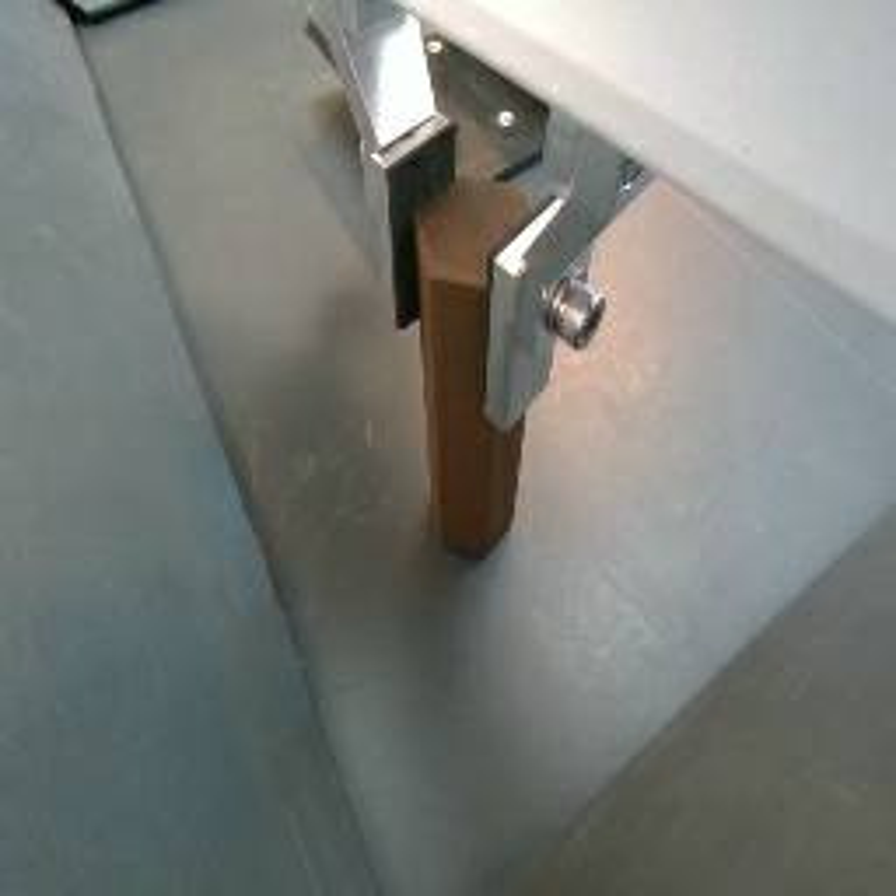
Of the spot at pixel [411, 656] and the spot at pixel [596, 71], the spot at pixel [596, 71] is higher.
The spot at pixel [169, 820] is 0.05 m above the table.
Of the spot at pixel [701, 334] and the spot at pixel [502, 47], the spot at pixel [701, 334] is lower.
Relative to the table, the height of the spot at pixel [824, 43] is 0.16 m.
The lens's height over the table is 0.19 m.
